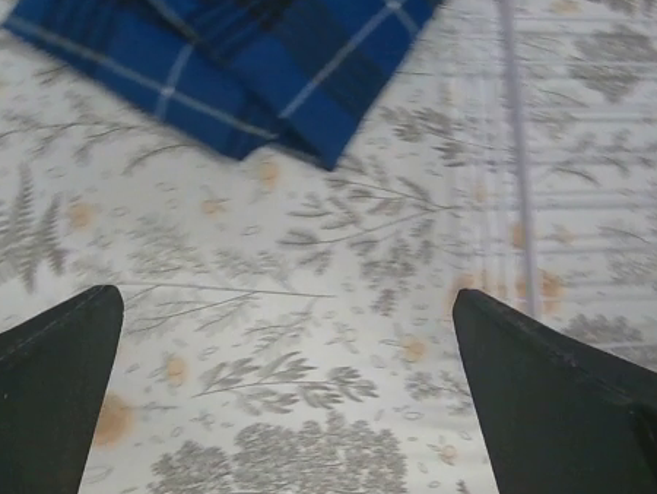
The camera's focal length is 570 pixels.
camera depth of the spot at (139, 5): 13.0 in.
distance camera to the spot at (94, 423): 5.1 in.
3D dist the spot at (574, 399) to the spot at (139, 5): 13.0 in.
